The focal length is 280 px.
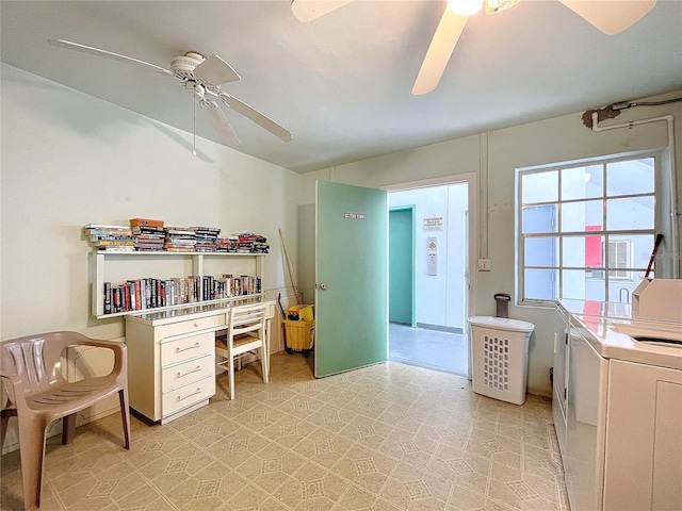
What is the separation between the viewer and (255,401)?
92.9 inches

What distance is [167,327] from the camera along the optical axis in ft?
6.70

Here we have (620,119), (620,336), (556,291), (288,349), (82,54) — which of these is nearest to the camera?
(620,336)

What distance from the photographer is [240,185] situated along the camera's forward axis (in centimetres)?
326

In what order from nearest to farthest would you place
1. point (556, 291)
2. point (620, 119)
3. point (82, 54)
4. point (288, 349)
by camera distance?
point (82, 54)
point (620, 119)
point (556, 291)
point (288, 349)

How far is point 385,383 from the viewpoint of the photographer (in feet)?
8.88

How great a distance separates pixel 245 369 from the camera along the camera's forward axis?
10.1 ft

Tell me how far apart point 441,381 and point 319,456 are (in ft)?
5.02

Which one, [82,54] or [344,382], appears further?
[344,382]

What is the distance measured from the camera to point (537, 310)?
2.51 m

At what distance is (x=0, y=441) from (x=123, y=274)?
1149 millimetres

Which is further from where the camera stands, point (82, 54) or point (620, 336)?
point (82, 54)

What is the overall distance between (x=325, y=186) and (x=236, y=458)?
2338 millimetres

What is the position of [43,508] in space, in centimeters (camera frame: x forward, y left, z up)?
(135, 145, -123)

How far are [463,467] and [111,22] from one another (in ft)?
10.1

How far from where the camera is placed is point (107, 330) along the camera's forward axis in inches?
85.6

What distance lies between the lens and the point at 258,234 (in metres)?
3.44

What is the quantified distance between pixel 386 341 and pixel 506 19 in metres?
2.97

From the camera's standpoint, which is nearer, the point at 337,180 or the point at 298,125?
the point at 298,125

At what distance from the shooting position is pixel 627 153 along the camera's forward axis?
7.13 ft

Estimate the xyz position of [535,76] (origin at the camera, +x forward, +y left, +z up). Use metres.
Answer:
(1.80, -1.26, 1.17)

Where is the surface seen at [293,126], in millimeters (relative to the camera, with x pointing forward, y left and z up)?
(2551, 436, 1190)

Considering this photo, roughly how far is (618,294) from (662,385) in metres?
2.06
